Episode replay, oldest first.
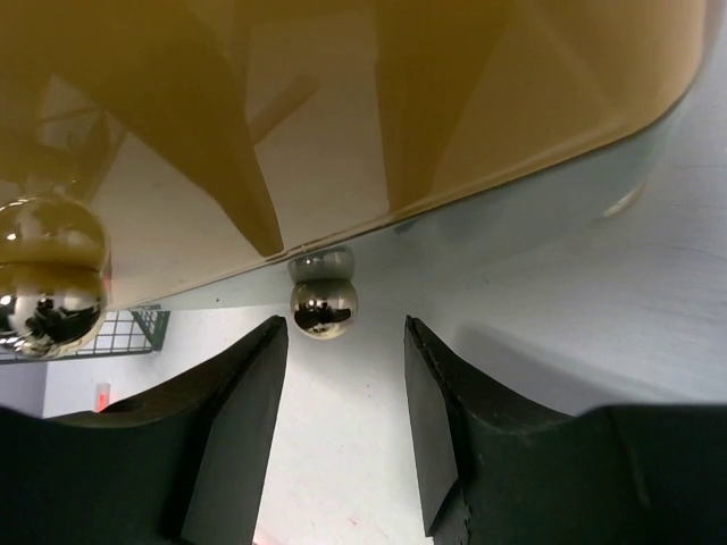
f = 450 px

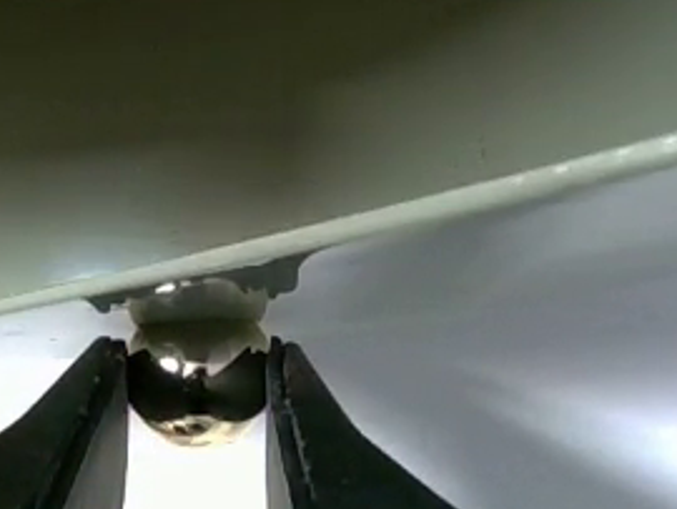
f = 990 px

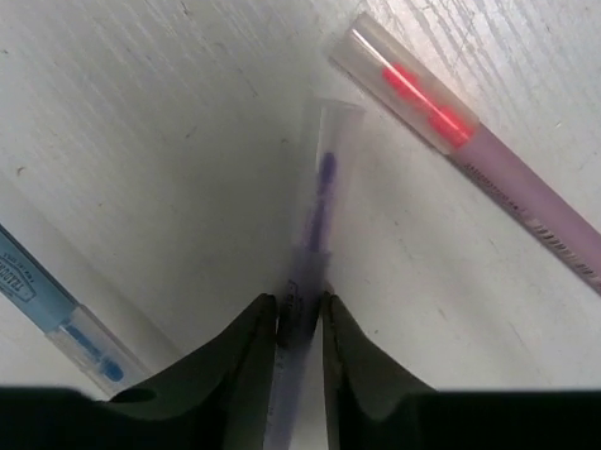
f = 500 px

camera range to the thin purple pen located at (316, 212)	137 millimetres
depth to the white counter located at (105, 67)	126 millimetres
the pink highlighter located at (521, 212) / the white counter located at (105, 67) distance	116 millimetres
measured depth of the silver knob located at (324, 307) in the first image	144 millimetres
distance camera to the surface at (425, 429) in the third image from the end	104 millimetres
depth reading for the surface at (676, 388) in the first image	128 millimetres
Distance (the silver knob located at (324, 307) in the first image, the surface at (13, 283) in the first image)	81 millimetres
